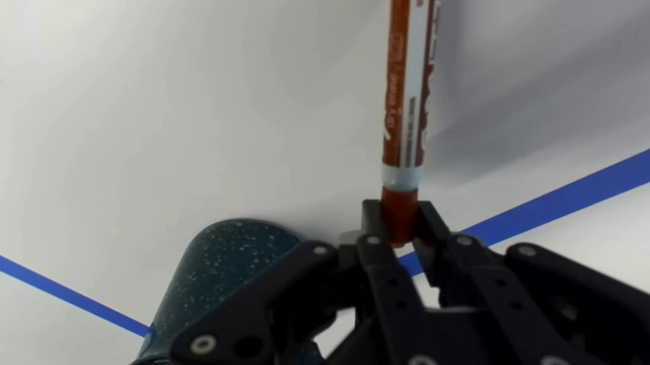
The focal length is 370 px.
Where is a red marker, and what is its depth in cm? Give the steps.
Location: (400, 196)
Opposite edges: (384, 121), (426, 124)
Size in pixels = sqrt((426 - 384)^2 + (124 - 121)^2) = 42 px
True size ≈ 1.6 cm
Depth = focal length * true size / size in pixels = 370 * 1.6 / 42 = 14.1 cm
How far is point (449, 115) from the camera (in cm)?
18.2
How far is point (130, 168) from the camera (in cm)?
22.0
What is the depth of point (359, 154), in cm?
20.2
